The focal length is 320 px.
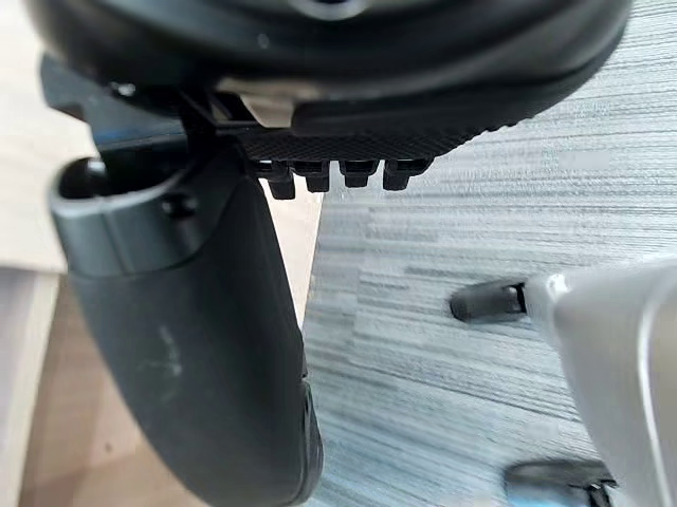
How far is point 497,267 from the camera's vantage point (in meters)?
0.554

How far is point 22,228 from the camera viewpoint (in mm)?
267

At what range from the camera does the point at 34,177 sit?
0.887 ft

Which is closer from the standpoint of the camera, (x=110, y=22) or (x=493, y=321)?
(x=110, y=22)

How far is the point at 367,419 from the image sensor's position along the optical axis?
1.992ft

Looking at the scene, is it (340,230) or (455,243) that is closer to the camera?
(455,243)

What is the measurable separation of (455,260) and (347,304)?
23.2 cm

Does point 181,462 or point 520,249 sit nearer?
point 181,462

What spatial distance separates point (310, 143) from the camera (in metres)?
0.073

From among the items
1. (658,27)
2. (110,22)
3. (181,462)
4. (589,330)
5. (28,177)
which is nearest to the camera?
(110,22)

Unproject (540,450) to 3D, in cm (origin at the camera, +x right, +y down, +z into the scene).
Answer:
(30.4, 29.7, 48.9)

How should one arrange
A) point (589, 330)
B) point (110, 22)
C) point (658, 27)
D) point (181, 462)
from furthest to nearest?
point (658, 27), point (589, 330), point (181, 462), point (110, 22)

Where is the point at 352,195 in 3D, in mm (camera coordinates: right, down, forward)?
(21, -137, 700)

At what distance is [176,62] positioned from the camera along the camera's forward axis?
4.4cm

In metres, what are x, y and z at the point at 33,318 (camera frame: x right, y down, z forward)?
(-0.292, 0.057, 0.298)

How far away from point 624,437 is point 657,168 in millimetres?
513

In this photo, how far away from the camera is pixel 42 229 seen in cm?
27.9

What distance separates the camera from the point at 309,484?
8.6 cm

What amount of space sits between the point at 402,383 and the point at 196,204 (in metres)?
0.608

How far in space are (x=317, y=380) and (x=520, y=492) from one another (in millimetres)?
385

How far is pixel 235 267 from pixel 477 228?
0.589 m

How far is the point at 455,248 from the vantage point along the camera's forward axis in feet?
1.933

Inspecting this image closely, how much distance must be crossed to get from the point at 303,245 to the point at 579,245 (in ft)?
1.648
